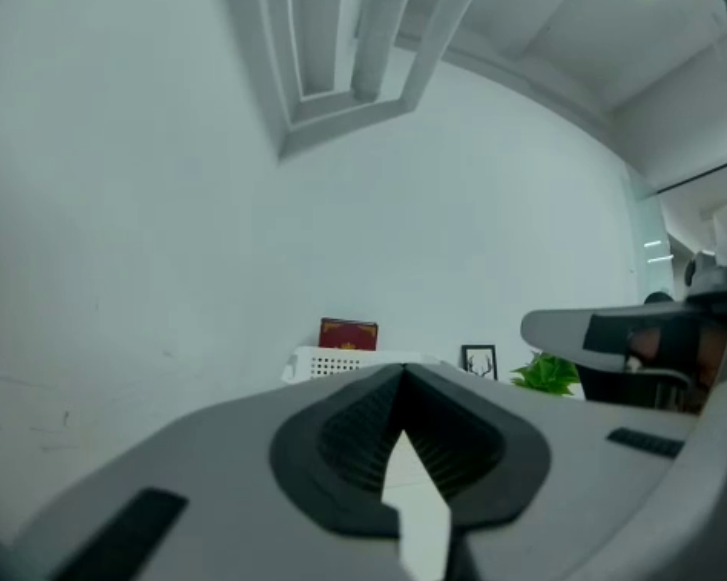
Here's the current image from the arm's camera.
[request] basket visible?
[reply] Yep.
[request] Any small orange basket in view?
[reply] Nope.
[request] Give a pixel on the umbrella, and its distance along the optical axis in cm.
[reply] I can't spot any umbrella.
